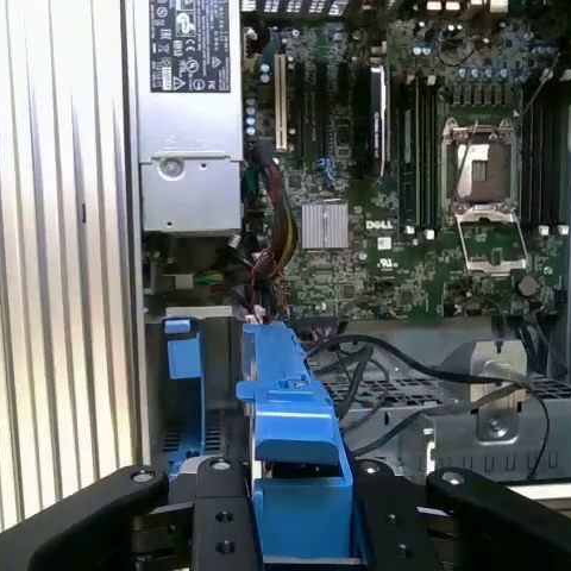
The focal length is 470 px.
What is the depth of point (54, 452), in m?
0.479
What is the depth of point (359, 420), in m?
0.381
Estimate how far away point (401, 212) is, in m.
0.450
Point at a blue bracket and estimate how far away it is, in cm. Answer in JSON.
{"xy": [303, 512], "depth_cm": 9.6}
